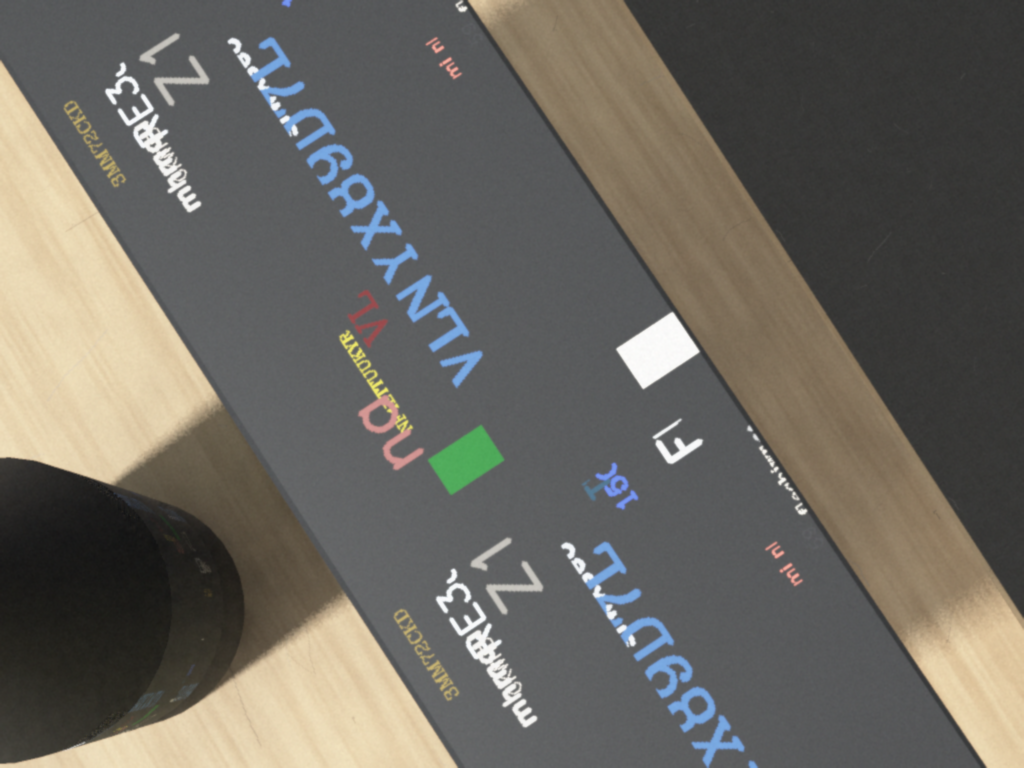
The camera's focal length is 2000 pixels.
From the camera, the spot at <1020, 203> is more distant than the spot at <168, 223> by 113.6cm.
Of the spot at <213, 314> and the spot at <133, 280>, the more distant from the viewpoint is the spot at <133, 280>.
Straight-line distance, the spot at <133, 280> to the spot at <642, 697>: 32.5cm.
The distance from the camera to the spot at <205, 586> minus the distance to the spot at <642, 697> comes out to 22.0cm.
